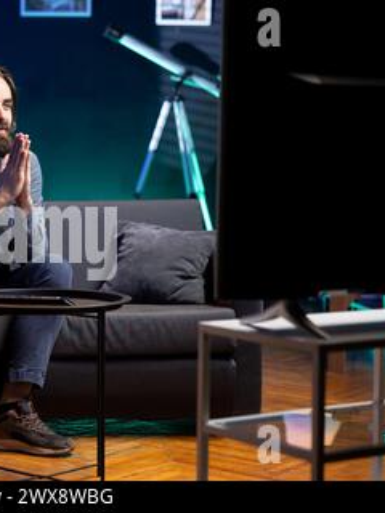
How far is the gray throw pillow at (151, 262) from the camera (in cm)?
367.4
